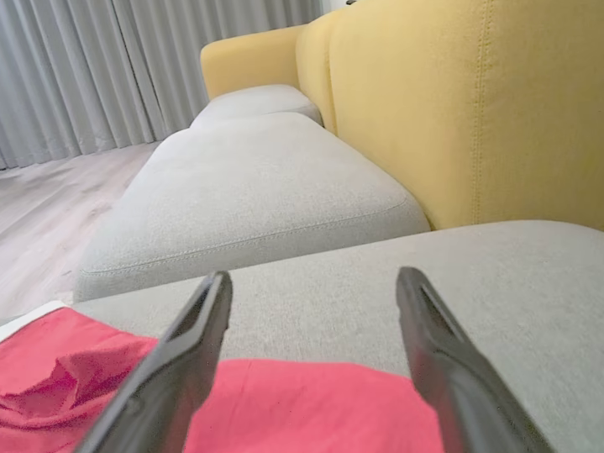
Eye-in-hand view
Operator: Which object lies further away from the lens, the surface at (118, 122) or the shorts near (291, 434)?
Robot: the surface at (118, 122)
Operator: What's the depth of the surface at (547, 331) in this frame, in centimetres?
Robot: approximately 27.6cm
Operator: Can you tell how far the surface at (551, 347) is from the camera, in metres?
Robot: approximately 0.262m
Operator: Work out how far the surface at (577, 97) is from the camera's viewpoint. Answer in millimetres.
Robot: approximately 508mm
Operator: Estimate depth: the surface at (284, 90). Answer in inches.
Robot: approximately 88.7in
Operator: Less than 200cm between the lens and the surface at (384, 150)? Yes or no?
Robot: yes
